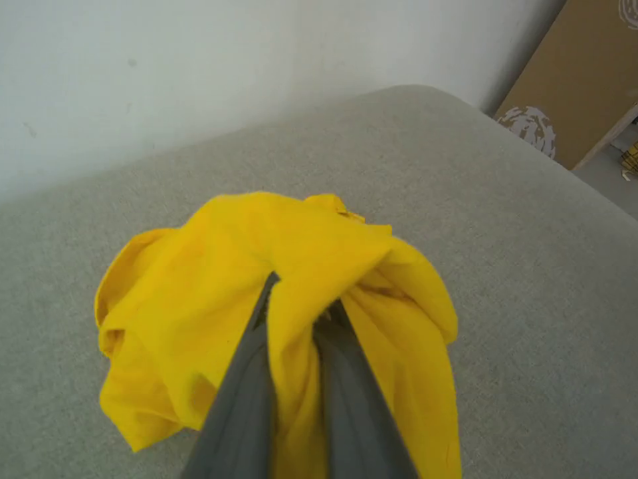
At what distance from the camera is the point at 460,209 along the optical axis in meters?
0.37

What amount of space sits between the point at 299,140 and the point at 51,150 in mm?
287

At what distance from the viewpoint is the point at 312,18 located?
1.342 feet

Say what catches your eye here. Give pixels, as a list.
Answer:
- brown board [604, 73]

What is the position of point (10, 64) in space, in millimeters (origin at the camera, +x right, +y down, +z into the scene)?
(-286, -162, 282)

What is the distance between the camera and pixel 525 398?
0.24 meters

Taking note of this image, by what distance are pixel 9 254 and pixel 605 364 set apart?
1.631 feet

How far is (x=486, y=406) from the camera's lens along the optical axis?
0.23m

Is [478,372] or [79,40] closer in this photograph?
[478,372]

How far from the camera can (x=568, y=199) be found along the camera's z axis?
40.3 centimetres

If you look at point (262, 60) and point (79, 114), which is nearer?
point (79, 114)

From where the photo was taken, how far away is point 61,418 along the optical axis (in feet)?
0.60

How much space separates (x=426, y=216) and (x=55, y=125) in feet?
1.35

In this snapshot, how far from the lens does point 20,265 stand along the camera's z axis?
0.25m

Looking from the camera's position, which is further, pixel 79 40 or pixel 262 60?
pixel 262 60

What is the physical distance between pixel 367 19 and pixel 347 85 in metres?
0.10

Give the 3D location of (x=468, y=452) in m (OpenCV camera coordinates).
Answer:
(0.094, 0.135, 0.211)

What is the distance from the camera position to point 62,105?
331 mm
